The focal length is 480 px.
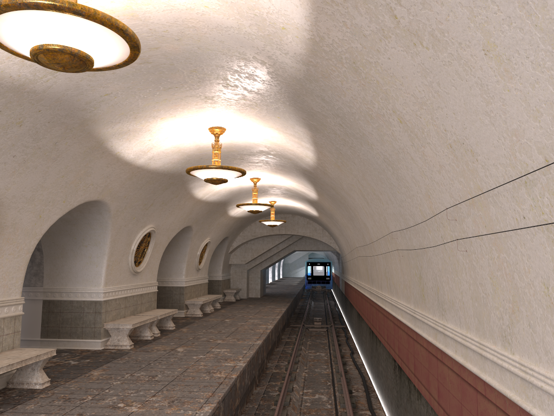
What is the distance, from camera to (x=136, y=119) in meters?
7.00

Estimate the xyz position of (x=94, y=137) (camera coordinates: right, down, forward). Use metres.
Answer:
(-2.61, -1.01, 6.87)

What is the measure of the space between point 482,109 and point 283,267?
5776 cm

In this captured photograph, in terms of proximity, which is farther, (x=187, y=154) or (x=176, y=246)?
(x=176, y=246)

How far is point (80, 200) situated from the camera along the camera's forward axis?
800 cm

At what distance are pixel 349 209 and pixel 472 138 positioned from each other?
23.5ft

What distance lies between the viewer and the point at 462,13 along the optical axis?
2059 millimetres

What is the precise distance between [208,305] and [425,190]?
13968 millimetres

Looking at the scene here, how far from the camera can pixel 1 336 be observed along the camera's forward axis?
671cm

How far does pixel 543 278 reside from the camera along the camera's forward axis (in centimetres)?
233

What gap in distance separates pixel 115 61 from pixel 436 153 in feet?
7.81

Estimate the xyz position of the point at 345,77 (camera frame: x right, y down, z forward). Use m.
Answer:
(0.57, -1.07, 3.94)

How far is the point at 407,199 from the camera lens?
478 centimetres

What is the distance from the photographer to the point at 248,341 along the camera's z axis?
10.8 metres

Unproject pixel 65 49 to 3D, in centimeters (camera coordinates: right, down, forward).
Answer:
(-135, -101, 307)

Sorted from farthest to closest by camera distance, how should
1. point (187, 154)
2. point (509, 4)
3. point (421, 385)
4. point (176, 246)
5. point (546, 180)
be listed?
1. point (176, 246)
2. point (187, 154)
3. point (421, 385)
4. point (546, 180)
5. point (509, 4)

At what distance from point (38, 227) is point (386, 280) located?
561 centimetres

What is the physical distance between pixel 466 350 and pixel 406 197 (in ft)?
5.29

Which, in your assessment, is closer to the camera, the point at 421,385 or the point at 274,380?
the point at 421,385

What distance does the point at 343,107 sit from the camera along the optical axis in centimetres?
468

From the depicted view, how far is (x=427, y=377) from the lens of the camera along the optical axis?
203 inches

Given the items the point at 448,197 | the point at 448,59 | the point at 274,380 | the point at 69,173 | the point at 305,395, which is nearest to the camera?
the point at 448,59

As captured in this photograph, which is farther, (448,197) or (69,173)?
(69,173)
